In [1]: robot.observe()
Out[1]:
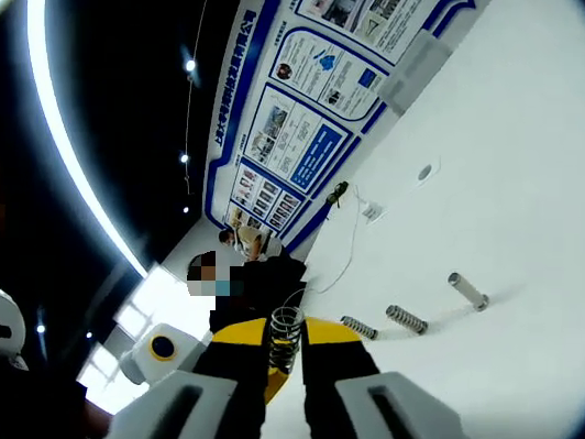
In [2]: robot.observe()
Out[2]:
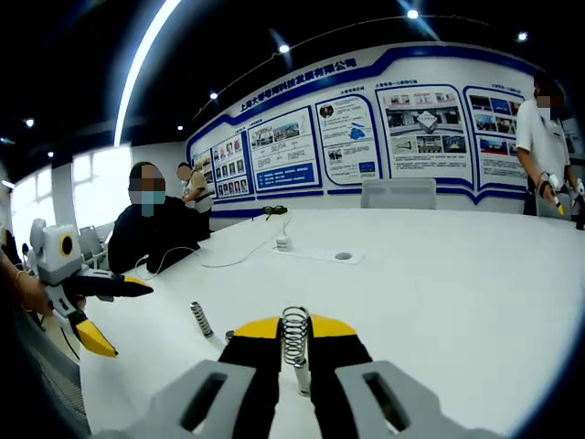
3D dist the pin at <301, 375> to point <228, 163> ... 362.5 cm
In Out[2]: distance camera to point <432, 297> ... 23.2 cm
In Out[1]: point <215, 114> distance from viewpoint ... 277.7 cm
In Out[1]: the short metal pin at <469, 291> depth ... 14.8 cm
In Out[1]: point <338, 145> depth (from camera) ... 242.4 cm
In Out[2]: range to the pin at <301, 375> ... 12.6 cm
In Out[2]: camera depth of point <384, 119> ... 165.6 cm
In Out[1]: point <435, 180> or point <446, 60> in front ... point <435, 180>
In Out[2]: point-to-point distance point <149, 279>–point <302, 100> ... 251.3 cm
